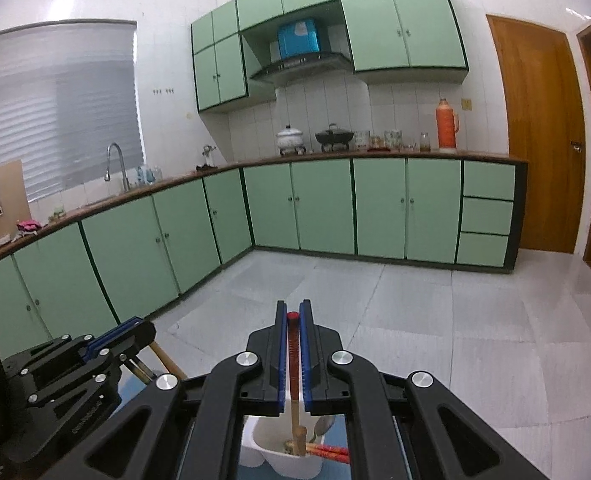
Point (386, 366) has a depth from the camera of 0.95m.
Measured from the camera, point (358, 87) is 1.86m away.
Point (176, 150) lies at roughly 2.05m from the camera.
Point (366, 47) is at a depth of 1.33m.
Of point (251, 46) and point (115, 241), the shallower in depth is point (115, 241).
